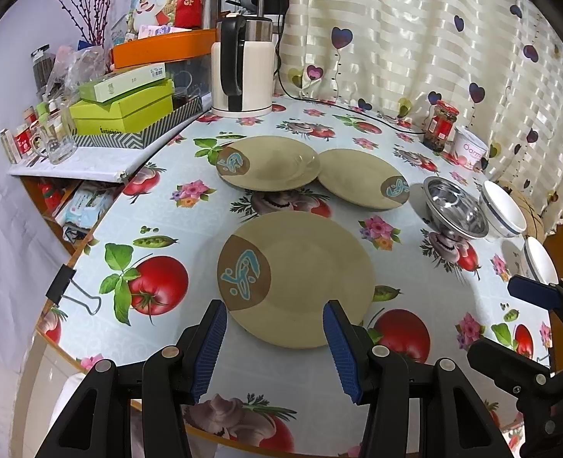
Which object lies further away from the lens, point column 346, row 286 or point column 284, row 45? Answer: Point column 284, row 45.
Which object lies further away from the lens, point column 91, row 291 or point column 332, row 126? Answer: Point column 332, row 126.
Which object lies further away from the lens, point column 382, row 180 or point column 143, row 198? Answer: Point column 382, row 180.
